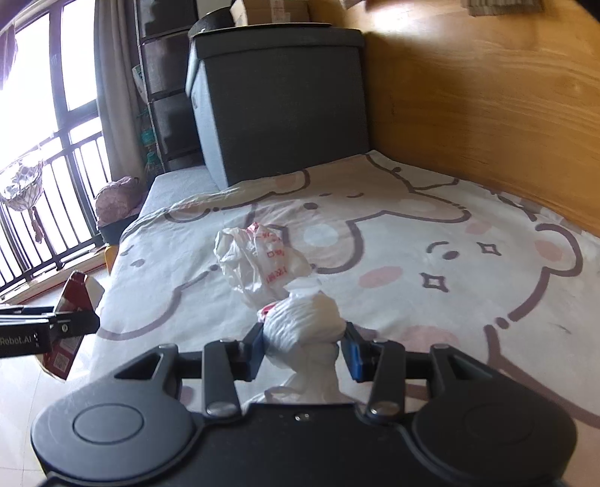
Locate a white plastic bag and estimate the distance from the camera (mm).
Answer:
(300,326), 114 mm

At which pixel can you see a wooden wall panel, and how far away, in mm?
[488, 112], 327 mm

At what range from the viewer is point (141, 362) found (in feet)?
0.24

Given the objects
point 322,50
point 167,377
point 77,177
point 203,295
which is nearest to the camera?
point 167,377

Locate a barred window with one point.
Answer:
(57, 69)

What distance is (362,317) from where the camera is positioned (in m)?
0.23

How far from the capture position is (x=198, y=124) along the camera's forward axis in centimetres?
80.5

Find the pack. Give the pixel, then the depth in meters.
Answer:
(72, 299), 0.160 meters

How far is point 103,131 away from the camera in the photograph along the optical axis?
1277mm

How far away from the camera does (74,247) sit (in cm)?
157.6

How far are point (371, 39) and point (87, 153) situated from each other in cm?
189.9

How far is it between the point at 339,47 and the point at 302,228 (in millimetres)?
440

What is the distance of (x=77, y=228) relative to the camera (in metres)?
1.56

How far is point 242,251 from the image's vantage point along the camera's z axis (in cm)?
16.2

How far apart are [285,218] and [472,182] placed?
1.093ft

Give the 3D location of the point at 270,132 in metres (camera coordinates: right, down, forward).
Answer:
(-0.072, -0.258, 0.515)

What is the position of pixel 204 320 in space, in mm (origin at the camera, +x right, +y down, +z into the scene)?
(-95, 56, 244)

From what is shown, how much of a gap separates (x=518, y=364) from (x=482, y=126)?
379mm

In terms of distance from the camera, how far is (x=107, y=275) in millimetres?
1542

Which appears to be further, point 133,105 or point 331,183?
point 133,105

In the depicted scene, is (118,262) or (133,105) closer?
(118,262)
